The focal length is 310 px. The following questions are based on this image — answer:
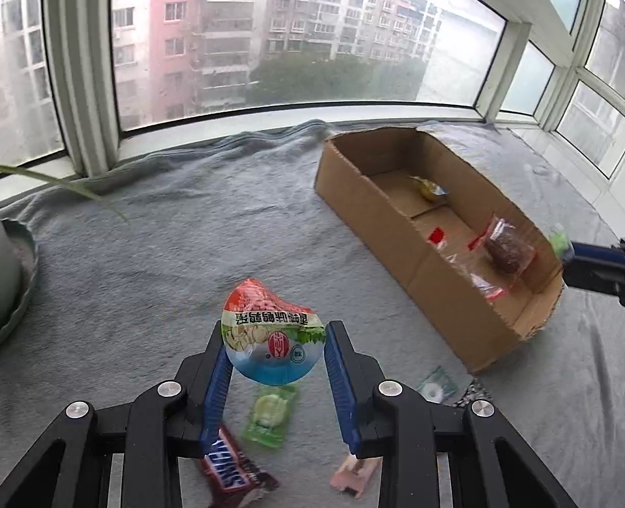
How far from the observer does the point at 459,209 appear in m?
0.365

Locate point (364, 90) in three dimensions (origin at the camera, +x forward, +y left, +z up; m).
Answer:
(0.483, -0.094, 0.279)

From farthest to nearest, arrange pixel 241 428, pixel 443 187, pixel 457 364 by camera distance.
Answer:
pixel 443 187, pixel 457 364, pixel 241 428

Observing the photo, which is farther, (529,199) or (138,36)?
(529,199)

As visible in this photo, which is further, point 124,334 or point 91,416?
point 124,334

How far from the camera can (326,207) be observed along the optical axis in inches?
12.74

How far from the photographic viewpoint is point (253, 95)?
14.98 inches

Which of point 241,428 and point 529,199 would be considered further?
point 529,199

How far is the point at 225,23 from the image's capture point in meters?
0.283

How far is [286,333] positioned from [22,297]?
0.234 meters

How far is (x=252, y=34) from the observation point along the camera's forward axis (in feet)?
1.026

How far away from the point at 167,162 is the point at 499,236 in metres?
0.372

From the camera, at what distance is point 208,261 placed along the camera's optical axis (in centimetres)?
24.8

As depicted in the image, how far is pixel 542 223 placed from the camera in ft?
1.424

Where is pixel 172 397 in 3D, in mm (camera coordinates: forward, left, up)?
(71, 36, -38)

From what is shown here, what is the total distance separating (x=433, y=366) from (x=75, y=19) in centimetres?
40.8

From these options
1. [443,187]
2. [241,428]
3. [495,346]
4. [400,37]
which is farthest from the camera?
[400,37]

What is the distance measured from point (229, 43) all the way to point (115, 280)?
0.296 metres

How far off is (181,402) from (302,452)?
13.1 centimetres

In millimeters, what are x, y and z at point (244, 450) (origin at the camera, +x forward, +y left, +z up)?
(161, 38, -120)

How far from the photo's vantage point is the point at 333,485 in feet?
0.511

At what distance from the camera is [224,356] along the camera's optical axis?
9.8cm

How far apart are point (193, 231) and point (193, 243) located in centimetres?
1.4
